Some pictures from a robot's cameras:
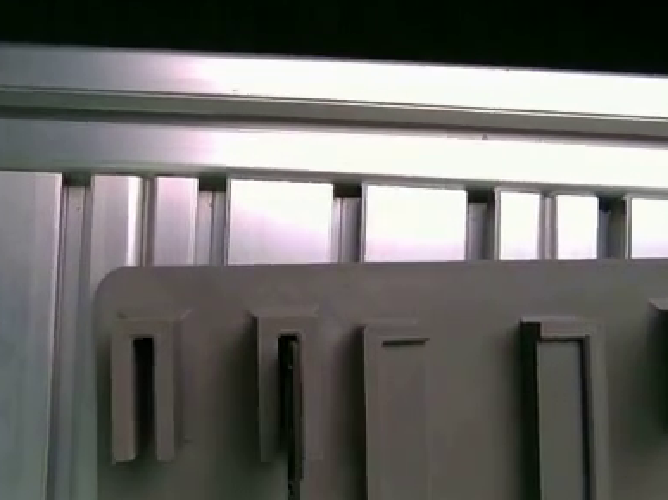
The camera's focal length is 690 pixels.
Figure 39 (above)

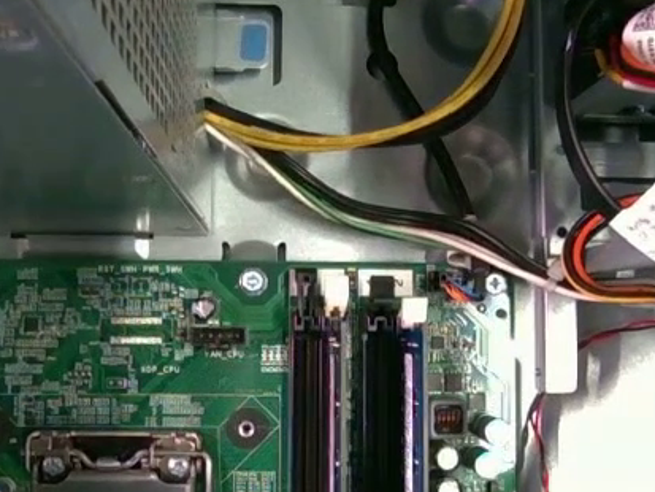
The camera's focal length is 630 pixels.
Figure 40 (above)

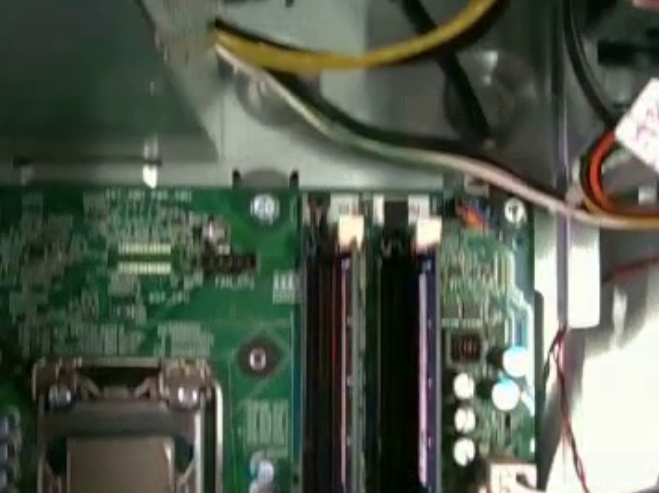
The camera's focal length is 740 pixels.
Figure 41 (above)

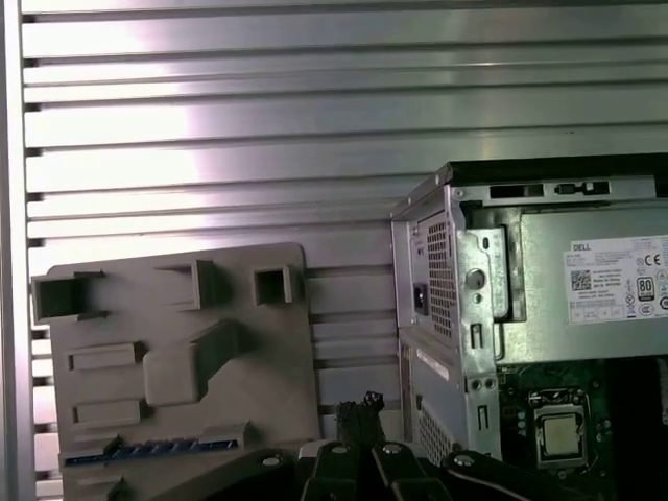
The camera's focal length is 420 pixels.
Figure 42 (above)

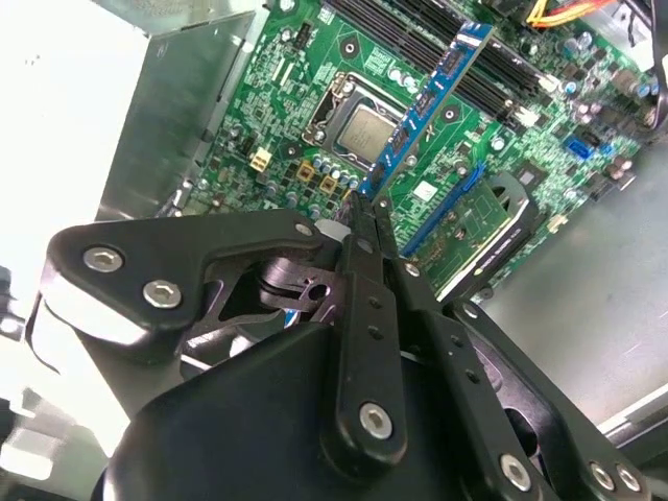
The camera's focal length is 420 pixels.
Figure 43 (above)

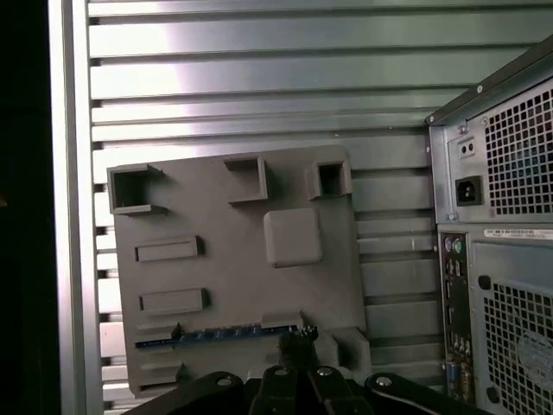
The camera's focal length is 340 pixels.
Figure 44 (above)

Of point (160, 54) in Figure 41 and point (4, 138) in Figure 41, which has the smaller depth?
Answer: Point (160, 54) in Figure 41.
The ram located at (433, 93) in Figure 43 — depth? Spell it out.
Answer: One hundred eighty millimetres.
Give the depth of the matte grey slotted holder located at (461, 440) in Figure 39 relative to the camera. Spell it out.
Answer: One hundred ninety-five millimetres.
